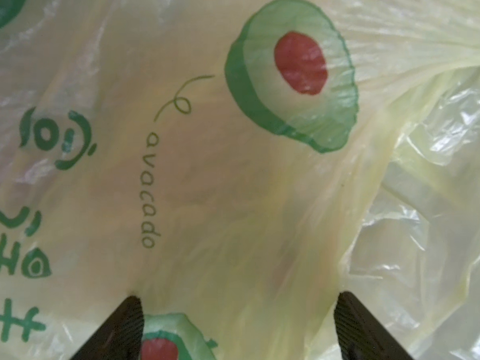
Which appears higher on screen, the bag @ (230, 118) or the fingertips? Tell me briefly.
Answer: The bag @ (230, 118) is higher in the image.
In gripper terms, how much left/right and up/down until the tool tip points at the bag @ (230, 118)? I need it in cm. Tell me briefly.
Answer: About 0.3 centimetres to the left and 6.2 centimetres up.
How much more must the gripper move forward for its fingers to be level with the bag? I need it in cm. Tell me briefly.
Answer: Approximately 1.1 centimetres.
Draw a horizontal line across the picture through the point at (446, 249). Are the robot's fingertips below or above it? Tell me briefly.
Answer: The robot's fingertips appear below the point at (446, 249) in the picture.
